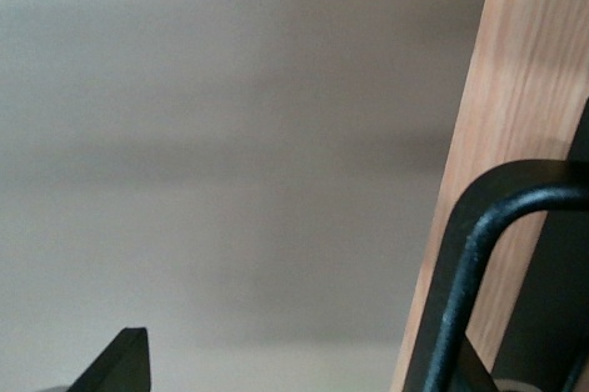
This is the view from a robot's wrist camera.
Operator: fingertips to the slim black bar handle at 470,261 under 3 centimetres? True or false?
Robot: False.
